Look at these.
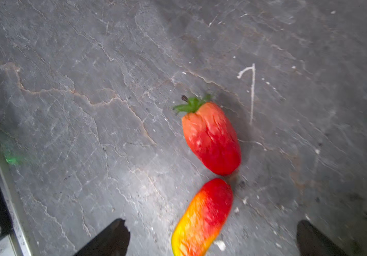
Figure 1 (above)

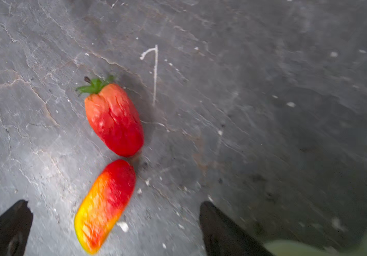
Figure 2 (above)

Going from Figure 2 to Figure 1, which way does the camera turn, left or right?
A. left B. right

A.

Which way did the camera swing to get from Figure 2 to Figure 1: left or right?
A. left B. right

A.

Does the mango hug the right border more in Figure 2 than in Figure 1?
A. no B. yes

A.

